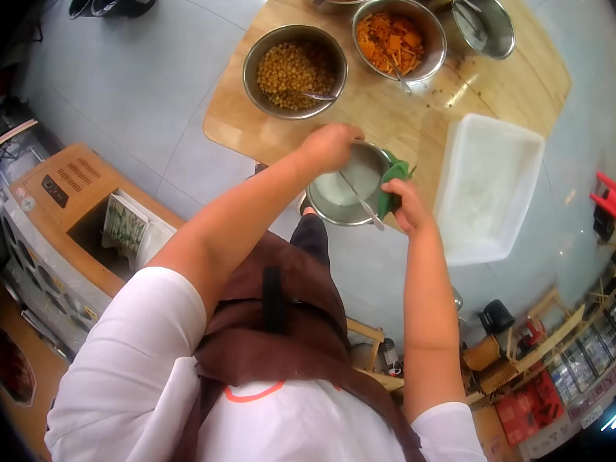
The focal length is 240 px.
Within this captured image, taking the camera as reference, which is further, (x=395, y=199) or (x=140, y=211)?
(x=140, y=211)

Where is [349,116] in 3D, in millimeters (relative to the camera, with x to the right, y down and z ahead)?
(76, -224, 430)

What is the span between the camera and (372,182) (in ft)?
1.56

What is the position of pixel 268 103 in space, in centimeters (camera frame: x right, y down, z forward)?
(-7.6, -23.4, 39.8)

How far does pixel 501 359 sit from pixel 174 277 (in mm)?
2570

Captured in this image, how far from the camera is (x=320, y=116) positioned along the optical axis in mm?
432

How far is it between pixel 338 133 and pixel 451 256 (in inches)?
17.07

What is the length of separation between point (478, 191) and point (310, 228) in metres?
0.57

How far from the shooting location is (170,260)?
210mm

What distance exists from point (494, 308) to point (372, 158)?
230.4 centimetres

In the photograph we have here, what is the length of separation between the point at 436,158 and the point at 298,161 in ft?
1.13

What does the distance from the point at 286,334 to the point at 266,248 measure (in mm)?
294

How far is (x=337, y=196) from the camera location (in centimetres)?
49.3

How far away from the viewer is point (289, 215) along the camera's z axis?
940mm

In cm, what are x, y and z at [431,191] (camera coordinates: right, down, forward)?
(29.0, -9.6, 51.4)

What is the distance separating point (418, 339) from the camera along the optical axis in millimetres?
294

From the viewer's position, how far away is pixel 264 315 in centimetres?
31.6

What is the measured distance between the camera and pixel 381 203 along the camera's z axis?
1.292ft

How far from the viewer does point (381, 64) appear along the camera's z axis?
358 mm
